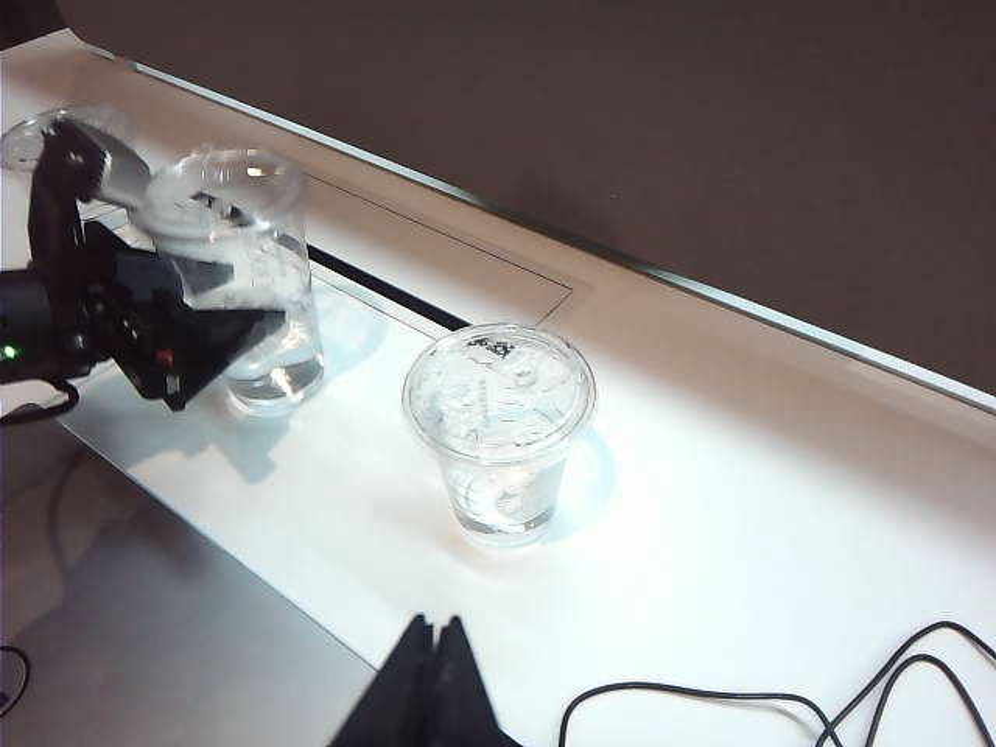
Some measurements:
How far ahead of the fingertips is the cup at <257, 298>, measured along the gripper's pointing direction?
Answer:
Approximately 30.5 cm.
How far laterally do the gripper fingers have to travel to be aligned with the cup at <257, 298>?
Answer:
Left by 14.1 cm.
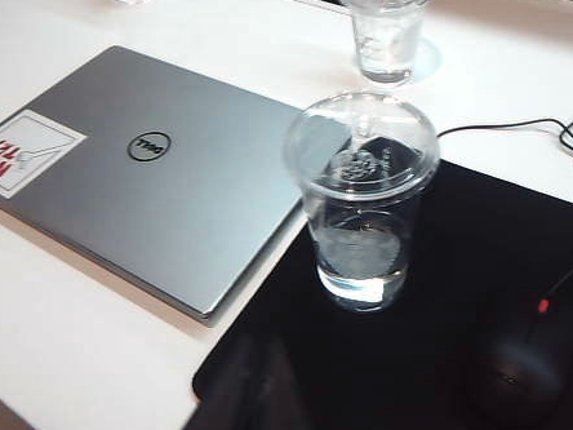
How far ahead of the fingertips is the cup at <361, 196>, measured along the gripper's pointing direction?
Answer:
Approximately 20.3 cm.
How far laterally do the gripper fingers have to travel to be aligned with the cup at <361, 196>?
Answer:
Right by 2.9 cm.
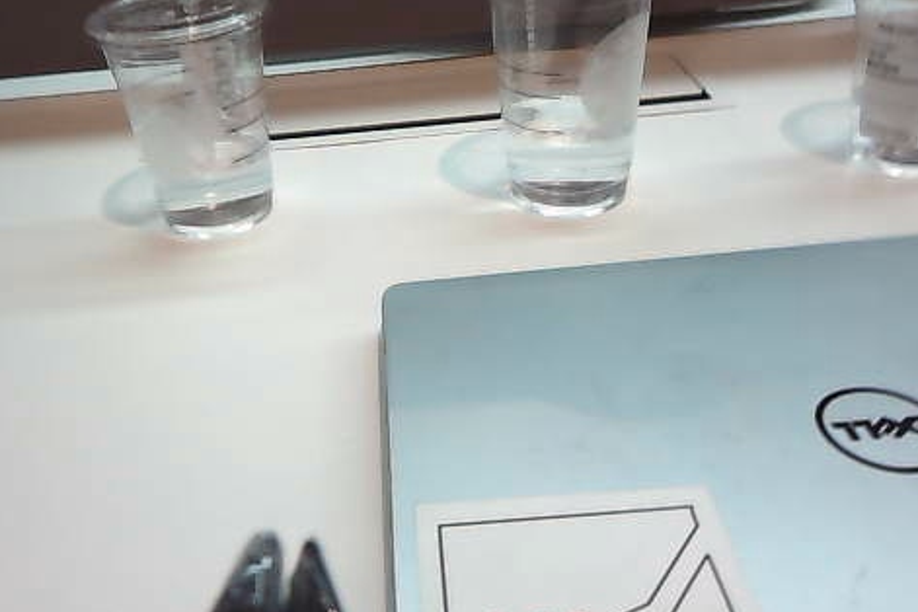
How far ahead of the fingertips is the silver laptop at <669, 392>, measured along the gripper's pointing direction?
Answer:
Approximately 18.2 cm.
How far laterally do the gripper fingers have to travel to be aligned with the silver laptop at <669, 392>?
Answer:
Right by 11.3 cm.
